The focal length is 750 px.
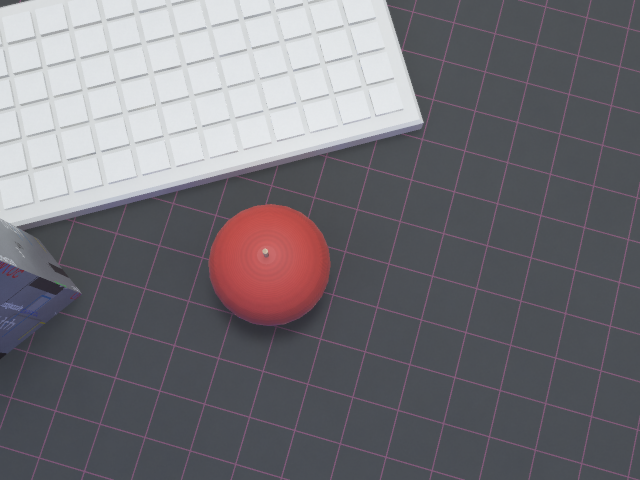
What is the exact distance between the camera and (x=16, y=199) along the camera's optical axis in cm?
40.8

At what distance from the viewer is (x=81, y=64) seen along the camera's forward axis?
42.3cm

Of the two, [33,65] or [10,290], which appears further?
[33,65]

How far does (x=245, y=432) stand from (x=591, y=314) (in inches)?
7.86

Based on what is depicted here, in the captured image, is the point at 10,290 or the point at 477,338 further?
the point at 477,338

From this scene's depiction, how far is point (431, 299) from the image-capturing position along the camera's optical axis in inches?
16.37

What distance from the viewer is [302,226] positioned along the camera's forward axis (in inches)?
14.68

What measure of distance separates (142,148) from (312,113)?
9.6 cm

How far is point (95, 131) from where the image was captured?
419mm

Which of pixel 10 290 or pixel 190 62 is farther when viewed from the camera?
pixel 190 62

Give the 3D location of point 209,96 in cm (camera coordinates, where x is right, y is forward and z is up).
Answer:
(-6.2, 42.0, 8.0)

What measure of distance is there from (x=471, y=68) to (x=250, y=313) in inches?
7.79

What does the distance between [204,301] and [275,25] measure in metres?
0.162

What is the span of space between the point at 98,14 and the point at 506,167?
0.249 meters

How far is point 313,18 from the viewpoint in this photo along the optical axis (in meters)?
0.430

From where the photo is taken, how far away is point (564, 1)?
0.451 metres

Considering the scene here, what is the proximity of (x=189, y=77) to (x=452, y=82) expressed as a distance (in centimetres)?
15.2

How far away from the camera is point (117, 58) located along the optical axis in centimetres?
42.4

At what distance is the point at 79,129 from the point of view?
41.6cm

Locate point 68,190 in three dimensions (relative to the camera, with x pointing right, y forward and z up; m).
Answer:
(-0.137, 0.411, 0.027)

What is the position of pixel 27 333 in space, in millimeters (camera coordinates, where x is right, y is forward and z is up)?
(-157, 404, -50)
